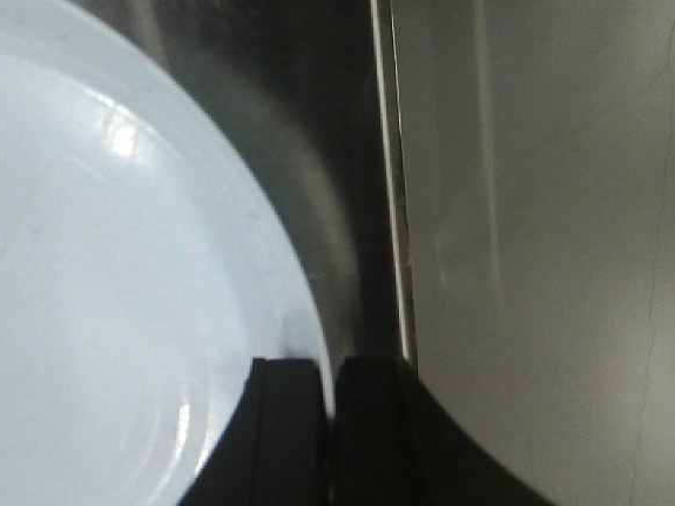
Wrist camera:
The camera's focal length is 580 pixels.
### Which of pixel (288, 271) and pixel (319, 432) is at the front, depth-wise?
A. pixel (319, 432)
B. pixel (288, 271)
A.

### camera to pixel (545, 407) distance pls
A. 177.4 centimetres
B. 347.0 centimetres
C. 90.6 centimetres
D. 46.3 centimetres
C.

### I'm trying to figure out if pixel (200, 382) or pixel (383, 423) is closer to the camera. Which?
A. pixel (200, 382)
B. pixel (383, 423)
B.

